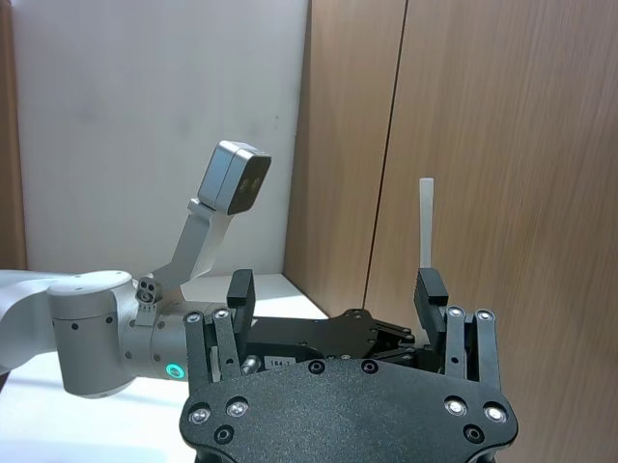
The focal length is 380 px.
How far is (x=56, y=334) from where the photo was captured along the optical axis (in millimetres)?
268

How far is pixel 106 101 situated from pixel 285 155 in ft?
1.236

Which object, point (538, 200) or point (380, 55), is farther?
point (380, 55)

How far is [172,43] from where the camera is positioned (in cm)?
73.2

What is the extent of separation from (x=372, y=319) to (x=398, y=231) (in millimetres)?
311

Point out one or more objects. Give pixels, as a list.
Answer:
- straw (425, 222)

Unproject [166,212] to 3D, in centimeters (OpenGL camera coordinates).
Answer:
(-31.3, 4.0, -82.1)

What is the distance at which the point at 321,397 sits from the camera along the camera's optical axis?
0.109 metres

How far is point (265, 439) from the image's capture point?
0.097 meters

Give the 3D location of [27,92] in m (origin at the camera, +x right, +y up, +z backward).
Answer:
(-0.507, 0.249, -0.671)

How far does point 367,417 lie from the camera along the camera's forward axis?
0.340ft

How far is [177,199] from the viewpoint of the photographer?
0.822m

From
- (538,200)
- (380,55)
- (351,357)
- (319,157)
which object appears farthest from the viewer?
(319,157)

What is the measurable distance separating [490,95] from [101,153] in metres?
0.692

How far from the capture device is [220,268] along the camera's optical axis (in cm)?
90.6

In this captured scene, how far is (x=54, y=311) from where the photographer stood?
26.2 centimetres

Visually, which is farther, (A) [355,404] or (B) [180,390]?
(B) [180,390]

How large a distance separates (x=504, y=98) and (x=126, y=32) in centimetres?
66.6
